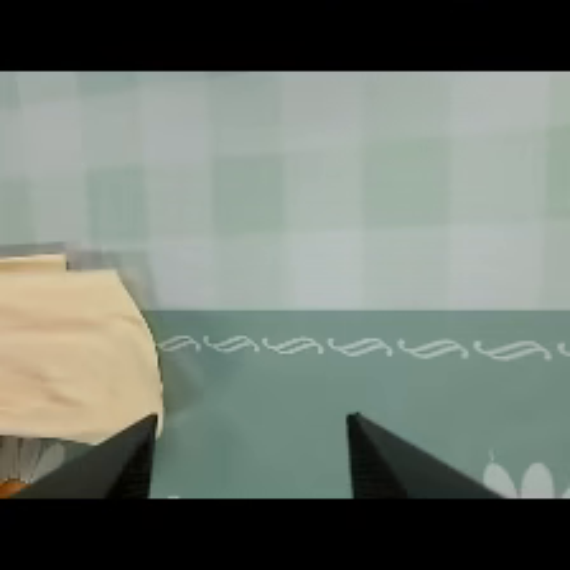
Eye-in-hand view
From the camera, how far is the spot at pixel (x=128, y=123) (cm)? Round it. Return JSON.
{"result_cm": 33}

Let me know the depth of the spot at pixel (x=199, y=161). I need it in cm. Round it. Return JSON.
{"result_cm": 32}

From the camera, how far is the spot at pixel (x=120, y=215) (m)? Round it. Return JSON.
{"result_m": 0.34}

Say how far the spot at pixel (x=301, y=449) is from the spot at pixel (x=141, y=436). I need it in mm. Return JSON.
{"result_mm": 164}

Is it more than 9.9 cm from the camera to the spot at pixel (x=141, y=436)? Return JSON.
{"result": true}

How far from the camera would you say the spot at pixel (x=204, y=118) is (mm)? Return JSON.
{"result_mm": 310}

